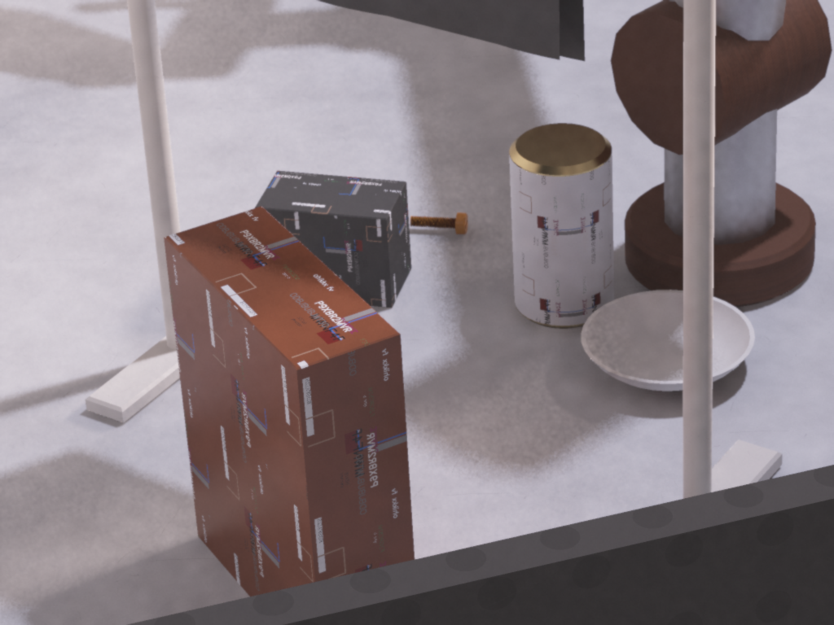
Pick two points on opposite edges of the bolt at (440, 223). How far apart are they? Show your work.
Physical size ≈ 4.2 cm
Opposite edges: (410, 223), (467, 223)
Size in pixels = 467 − 410 = 57 px
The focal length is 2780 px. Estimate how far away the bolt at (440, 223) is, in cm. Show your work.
Distance from the camera = focal length × physical size ÷ size in pixels = 2780 × 4.2 ÷ 57 = 204.8 cm
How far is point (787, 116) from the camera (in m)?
2.06
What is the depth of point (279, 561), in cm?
153.5
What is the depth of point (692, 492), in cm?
161.1
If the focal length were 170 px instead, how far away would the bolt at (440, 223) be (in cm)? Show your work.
Distance from the camera = focal length × physical size ÷ size in pixels = 170 × 4.2 ÷ 57 = 12.5 cm
